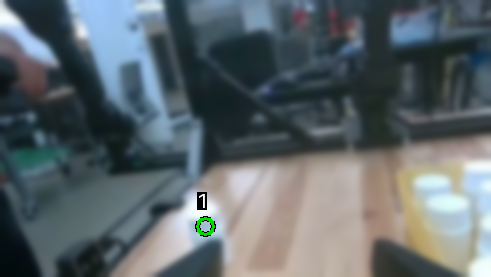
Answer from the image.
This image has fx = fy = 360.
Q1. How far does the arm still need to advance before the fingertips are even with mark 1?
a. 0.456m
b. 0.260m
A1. b.

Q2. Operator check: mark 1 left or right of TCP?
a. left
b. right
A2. a.

